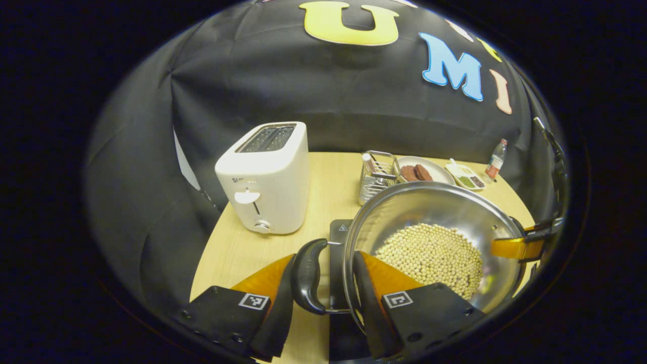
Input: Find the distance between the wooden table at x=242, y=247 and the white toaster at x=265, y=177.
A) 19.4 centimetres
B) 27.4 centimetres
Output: A
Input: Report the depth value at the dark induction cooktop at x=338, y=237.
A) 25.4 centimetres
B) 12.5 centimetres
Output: A
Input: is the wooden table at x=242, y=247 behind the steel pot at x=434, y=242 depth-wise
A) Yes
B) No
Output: A
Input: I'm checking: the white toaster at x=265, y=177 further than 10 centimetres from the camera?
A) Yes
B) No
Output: A
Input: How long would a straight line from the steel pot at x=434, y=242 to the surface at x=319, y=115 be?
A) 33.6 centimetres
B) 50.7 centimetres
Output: B
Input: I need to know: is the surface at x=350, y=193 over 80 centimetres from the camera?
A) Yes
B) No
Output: B
